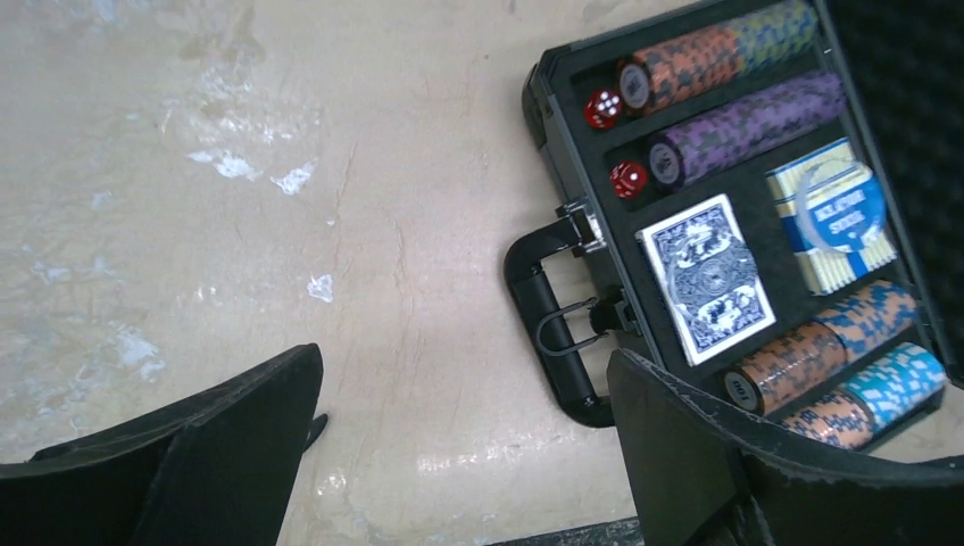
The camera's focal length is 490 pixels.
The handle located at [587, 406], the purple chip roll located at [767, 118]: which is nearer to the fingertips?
The handle.
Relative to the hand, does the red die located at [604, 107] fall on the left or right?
Right.
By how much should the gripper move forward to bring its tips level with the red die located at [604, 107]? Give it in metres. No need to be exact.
0.20 m.
